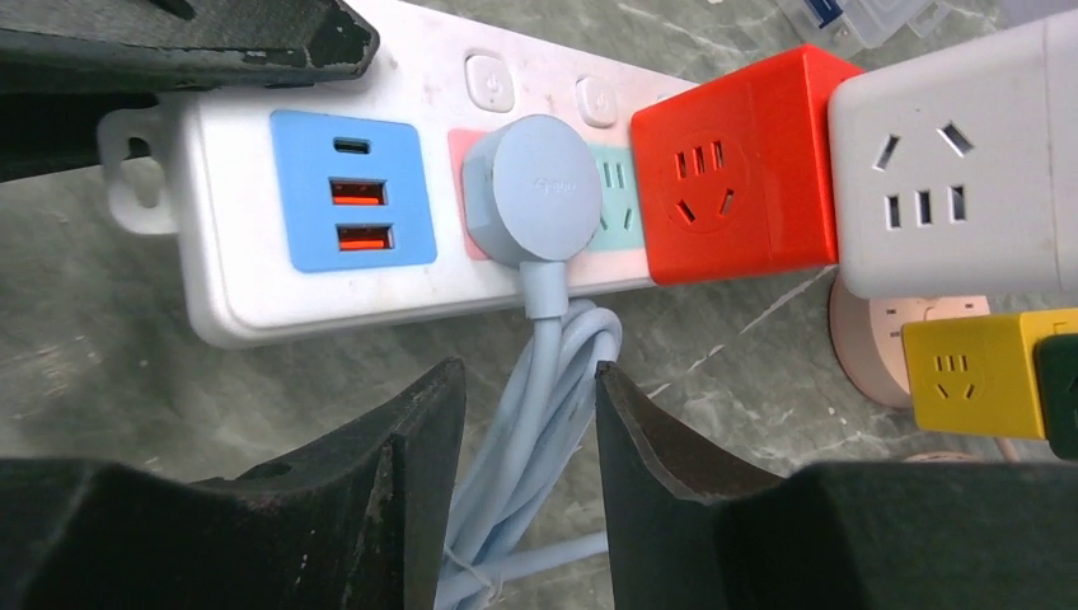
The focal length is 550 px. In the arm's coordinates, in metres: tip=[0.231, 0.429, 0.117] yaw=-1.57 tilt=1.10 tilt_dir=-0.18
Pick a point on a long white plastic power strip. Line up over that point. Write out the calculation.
Long white plastic power strip: at (259, 301)
Spot straight below the gripper: (527, 371)
Error right in the image: about -0.062 m
Error up in the image: about 0.010 m
Image right, in the arm's axes = (cos(yaw), sin(yaw)) = (cos(-1.57), sin(-1.57)) = (0.001, -1.000)
Image up, in the arm's axes = (-sin(yaw), cos(yaw)) = (1.000, 0.001)
Move = error right * image right + error up * image up = -0.062 * (0.001, -1.000) + 0.010 * (1.000, 0.001) = (0.010, 0.062) m
Goal = tip + move = (0.231, 0.429) + (0.010, 0.062) = (0.241, 0.491) m
Distance to move = sqrt(0.010^2 + 0.062^2) = 0.063 m
Lined up already (within 0.02 m)? 0.063 >= 0.02, so no
